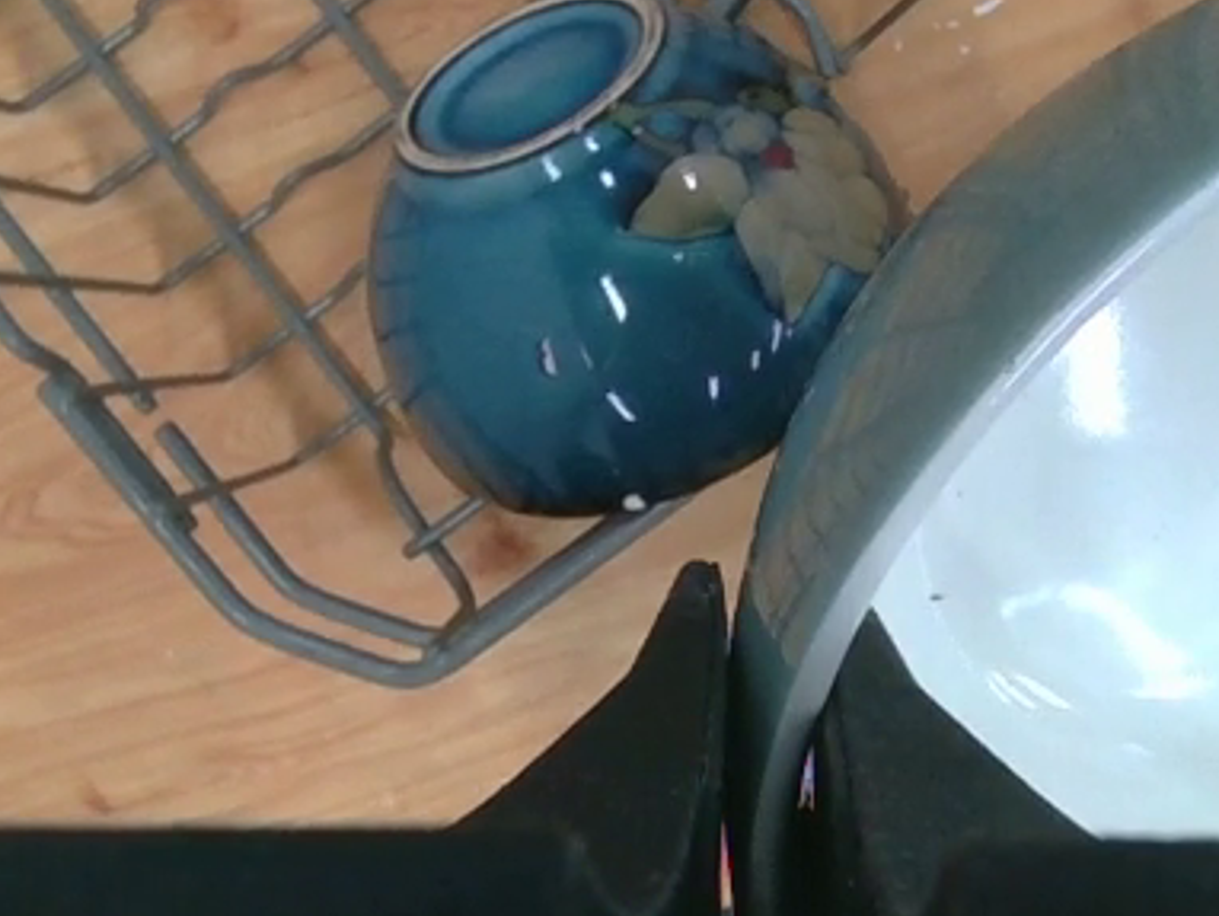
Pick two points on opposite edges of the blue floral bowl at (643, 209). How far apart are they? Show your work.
True size: about 10.8 cm
Edges: (468, 487), (731, 30)
Size in pixels = sqrt((731 - 468)^2 + (487 - 30)^2) = 527 px
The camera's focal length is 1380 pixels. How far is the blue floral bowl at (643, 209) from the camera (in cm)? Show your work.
Distance = focal length * true size / size in pixels = 1380 * 10.8 / 527 = 28.3 cm
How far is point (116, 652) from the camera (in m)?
0.372
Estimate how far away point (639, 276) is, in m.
0.259
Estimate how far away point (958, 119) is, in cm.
37.6
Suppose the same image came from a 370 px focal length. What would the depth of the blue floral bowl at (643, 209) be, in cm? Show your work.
Distance = focal length * true size / size in pixels = 370 * 10.8 / 527 = 7.6 cm
